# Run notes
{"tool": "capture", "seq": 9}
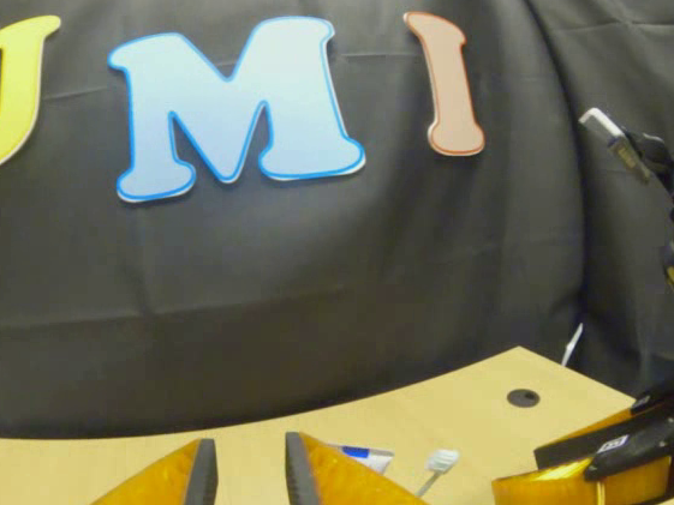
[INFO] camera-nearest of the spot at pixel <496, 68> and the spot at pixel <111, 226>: The spot at pixel <111, 226>
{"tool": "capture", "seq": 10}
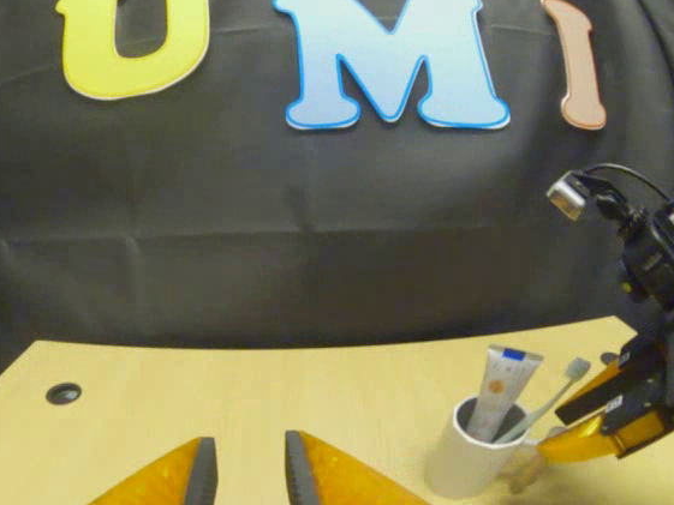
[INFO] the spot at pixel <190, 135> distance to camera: 62.9 cm
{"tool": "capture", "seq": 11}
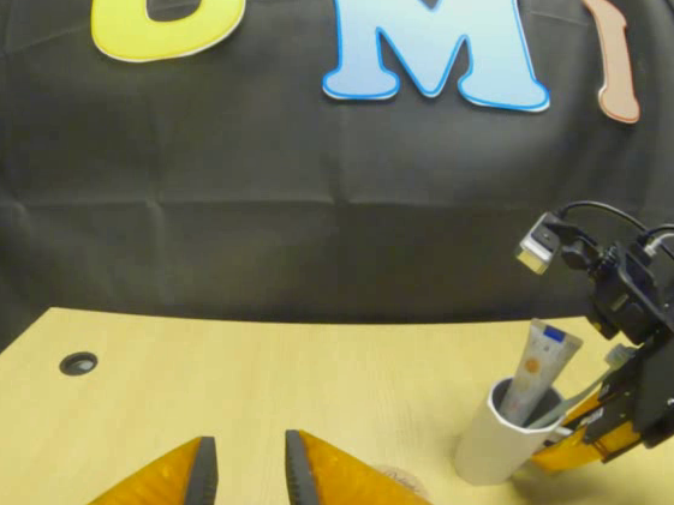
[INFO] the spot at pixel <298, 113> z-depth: 63.0 cm
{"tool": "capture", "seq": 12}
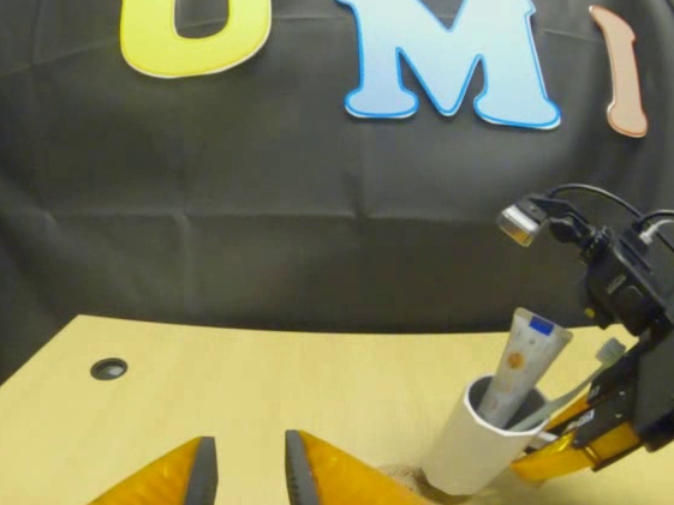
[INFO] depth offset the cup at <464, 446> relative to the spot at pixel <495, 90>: -35.1 cm
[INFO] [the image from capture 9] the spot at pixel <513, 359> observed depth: 71.7 cm
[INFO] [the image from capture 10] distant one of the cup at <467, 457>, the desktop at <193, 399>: The desktop
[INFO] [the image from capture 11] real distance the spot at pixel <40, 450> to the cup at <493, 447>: 52.4 cm
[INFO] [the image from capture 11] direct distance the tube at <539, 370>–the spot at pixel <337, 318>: 51.0 cm
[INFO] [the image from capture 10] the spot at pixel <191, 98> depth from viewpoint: 60.9 cm
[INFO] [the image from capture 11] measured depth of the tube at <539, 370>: 31.2 cm
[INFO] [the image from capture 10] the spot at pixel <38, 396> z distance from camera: 45.2 cm
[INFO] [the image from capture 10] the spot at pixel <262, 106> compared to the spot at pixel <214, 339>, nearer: The spot at pixel <262, 106>
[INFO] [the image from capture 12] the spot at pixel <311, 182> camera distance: 70.7 cm
